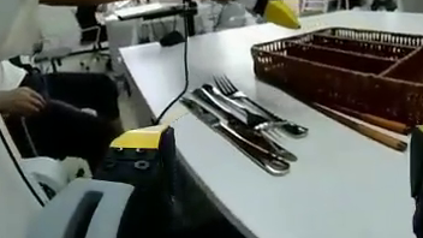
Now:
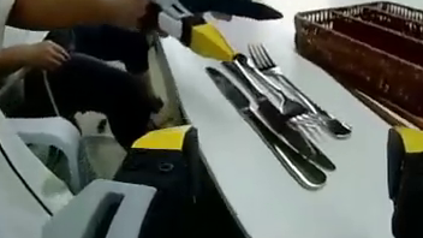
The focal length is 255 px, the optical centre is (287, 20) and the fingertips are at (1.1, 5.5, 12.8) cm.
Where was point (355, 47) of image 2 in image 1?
[306, 66]
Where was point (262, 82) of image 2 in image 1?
[228, 103]
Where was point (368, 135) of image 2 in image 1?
[323, 133]
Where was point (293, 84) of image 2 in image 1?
[255, 103]
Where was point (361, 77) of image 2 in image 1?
[314, 90]
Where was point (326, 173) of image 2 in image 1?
[289, 163]
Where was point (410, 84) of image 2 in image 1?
[356, 89]
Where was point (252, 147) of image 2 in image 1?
[225, 151]
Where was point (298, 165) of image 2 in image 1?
[265, 159]
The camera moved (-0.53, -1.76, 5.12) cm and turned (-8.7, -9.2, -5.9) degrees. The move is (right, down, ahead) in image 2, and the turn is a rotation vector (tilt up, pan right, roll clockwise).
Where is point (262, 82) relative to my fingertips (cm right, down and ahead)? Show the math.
Same point in image 1: (228, 103)
Lens distortion: too large to triangulate
Depth by eye ≈ 29.7 cm
Right of the camera ≈ -3.0 cm
Down from the camera ≈ 7.4 cm
Offset = (right, down, depth) - fingertips = (-3.0, 7.4, 29.7) - (1.1, 5.5, 12.8) = (-4.1, 1.9, 16.9) cm
Between the fingers? no
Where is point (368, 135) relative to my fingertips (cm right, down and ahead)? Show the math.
Same point in image 1: (323, 133)
Lens distortion: too large to triangulate
Depth by eye ≈ 20.4 cm
Right of the camera ≈ 7.2 cm
Down from the camera ≈ 10.3 cm
Offset = (right, down, depth) - fingertips = (7.2, 10.3, 20.4) - (1.1, 5.5, 12.8) = (6.1, 4.8, 7.6) cm
Between the fingers? no
